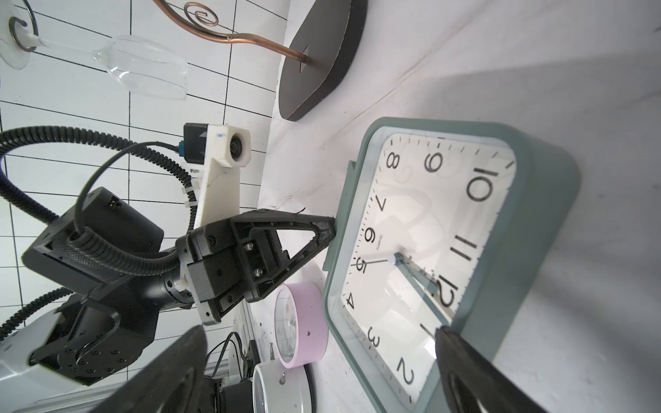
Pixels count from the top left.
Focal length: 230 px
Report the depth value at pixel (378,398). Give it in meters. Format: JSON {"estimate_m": 0.126}
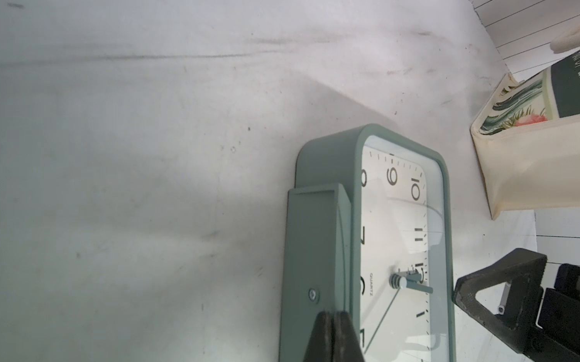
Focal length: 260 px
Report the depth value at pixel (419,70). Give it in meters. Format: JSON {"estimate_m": 0.228}
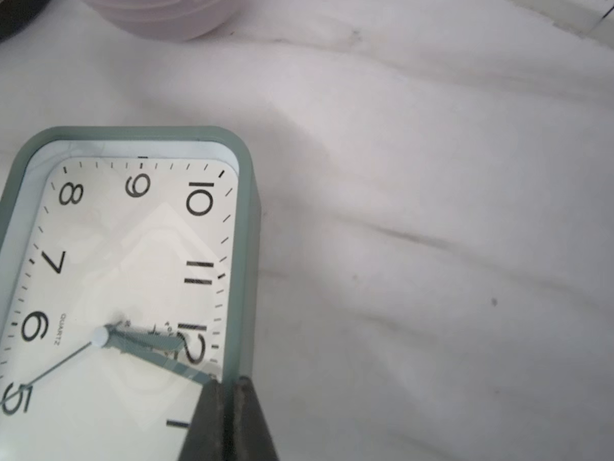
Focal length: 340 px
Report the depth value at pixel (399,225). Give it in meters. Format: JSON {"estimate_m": 0.162}
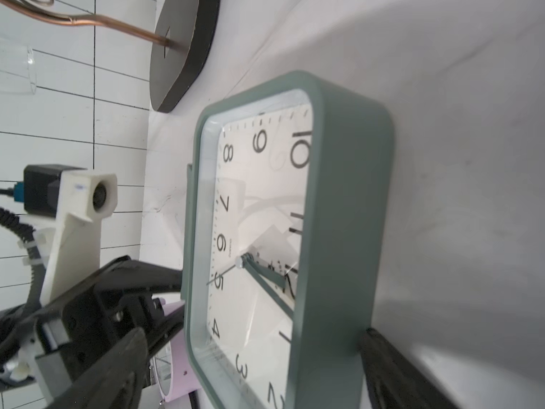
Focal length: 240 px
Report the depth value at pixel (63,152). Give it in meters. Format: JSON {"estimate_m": 0.436}
